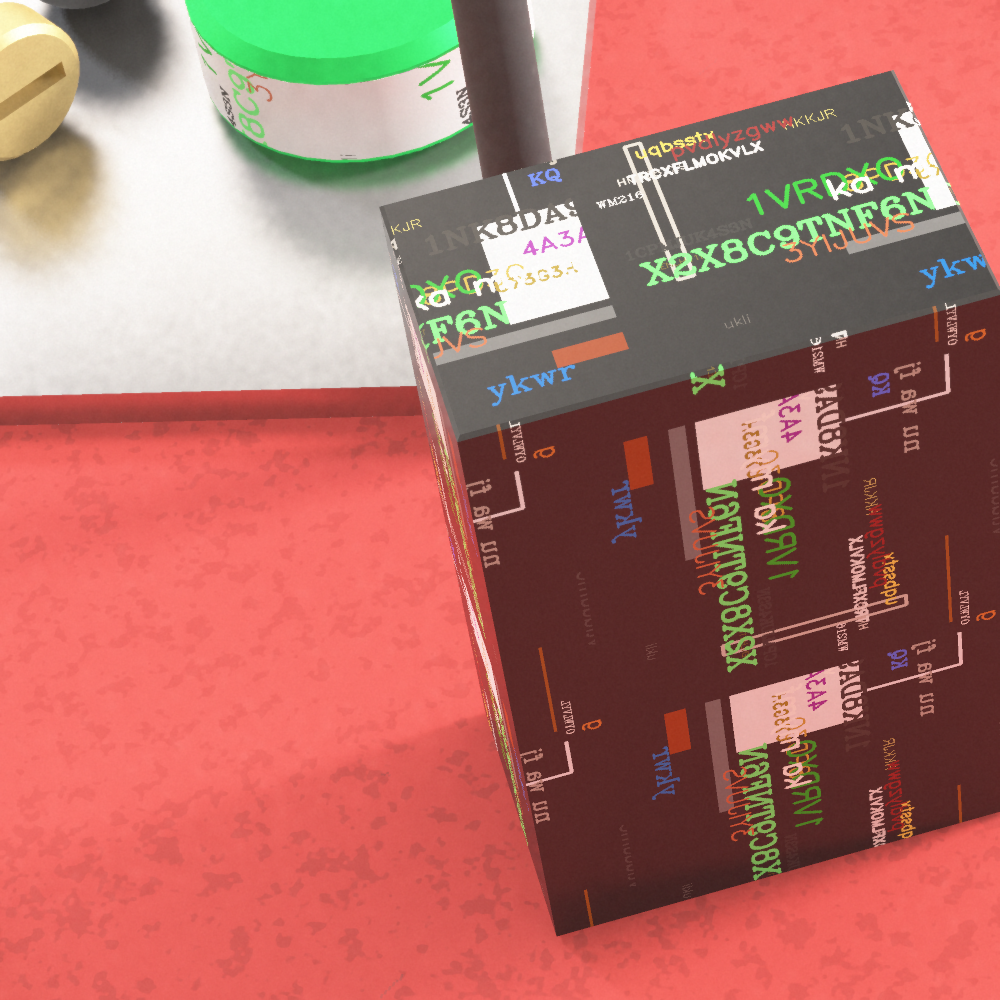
The box @ (719,491) has a depth from the camera of 66 centimetres.
The vector from pixel (388,291) to the box @ (719,491) has a length of 22 centimetres.
Comparing how far pixel (858,243) and pixel (473,729) are from the camera, the nearer is pixel (858,243).
When pixel (388,291) and pixel (997,858) are compared by camera distance, the farther is pixel (388,291).
From where the picture was taken, pixel (530,143) is about 78 centimetres away.
Between pixel (400,178) and pixel (605,847), the one closer to the camera is pixel (605,847).
A string stretched from pixel (997,858) to pixel (400,178) would measure 24 centimetres.
